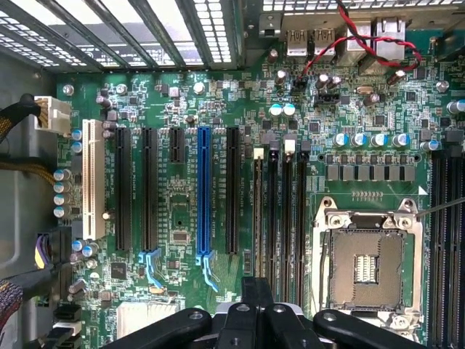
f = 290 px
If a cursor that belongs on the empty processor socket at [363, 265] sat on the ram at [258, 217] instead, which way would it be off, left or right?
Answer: left
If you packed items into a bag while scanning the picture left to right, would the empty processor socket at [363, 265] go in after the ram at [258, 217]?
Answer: yes
